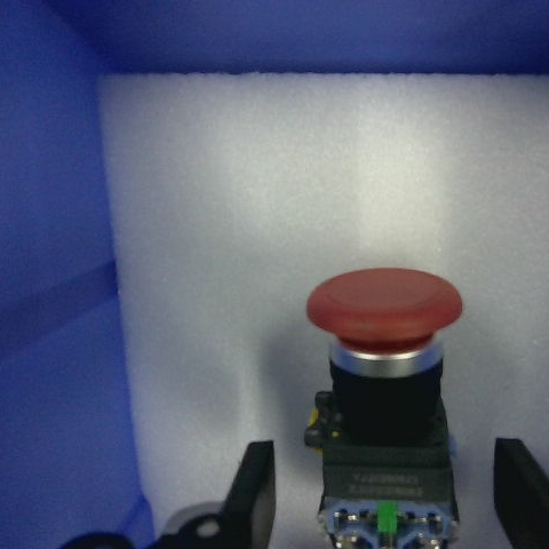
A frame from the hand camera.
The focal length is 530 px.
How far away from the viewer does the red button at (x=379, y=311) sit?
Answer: Approximately 129 millimeters.
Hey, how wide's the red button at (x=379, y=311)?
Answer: Approximately 40 millimeters.
